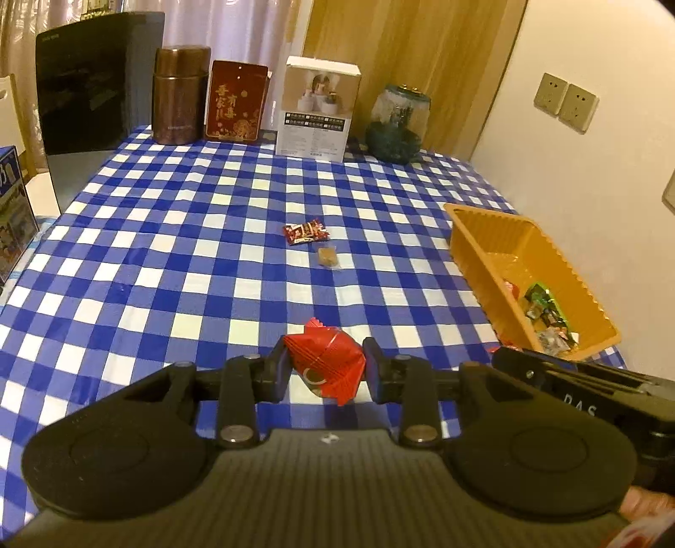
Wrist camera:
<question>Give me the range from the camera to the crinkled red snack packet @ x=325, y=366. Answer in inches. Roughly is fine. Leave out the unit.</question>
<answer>5</answer>
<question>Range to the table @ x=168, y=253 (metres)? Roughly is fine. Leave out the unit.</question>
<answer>0.33</answer>
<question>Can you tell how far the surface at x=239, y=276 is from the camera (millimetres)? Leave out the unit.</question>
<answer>334</answer>
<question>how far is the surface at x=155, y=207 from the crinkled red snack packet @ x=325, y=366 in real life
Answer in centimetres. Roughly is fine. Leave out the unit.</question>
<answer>37</answer>
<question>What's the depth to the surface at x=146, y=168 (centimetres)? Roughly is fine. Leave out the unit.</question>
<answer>46</answer>
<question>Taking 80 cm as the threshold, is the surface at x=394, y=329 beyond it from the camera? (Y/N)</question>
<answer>N.</answer>
